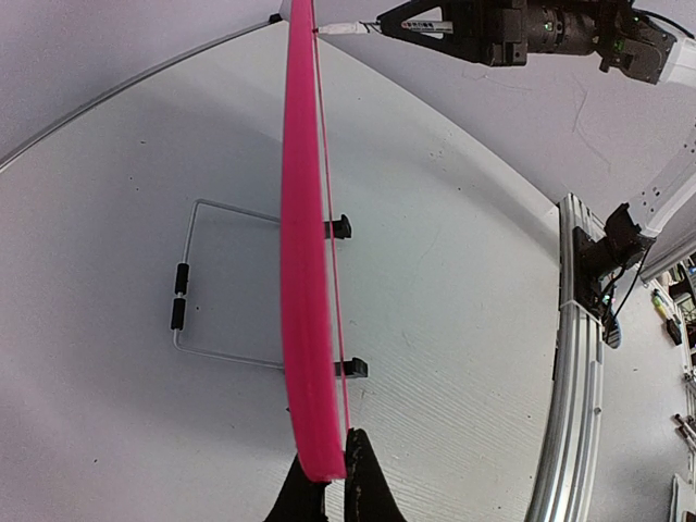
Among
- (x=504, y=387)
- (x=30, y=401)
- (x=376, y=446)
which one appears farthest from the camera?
(x=504, y=387)

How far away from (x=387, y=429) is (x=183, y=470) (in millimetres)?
185

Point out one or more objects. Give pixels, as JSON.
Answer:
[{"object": "wire stand", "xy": [182, 277]}]

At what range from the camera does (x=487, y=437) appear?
349mm

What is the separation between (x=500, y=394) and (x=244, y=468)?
29.6 cm

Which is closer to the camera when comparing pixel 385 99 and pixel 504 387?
pixel 504 387

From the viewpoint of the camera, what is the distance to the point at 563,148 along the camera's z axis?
2.076 feet

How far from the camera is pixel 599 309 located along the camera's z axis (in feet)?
1.761

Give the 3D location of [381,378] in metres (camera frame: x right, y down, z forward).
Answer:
(0.041, 0.120, 0.343)

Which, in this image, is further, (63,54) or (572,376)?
(572,376)

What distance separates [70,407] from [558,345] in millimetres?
592

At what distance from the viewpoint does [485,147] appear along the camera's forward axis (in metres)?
0.680

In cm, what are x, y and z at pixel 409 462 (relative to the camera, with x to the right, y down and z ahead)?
(6.6, 19.6, 30.7)

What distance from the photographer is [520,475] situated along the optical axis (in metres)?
0.336

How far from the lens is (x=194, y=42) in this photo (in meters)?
0.525

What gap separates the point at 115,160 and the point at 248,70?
277 mm

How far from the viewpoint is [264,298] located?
342 mm

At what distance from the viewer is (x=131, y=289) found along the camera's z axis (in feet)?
0.963
